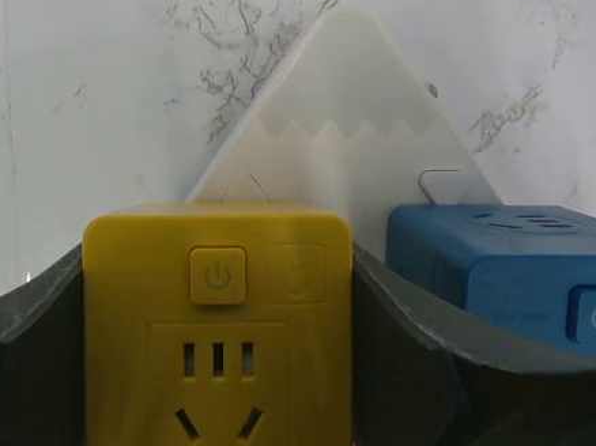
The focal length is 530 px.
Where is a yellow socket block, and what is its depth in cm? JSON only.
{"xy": [218, 303], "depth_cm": 11.3}
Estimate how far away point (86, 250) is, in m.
0.116
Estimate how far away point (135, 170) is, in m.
0.213
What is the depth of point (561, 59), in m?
0.222
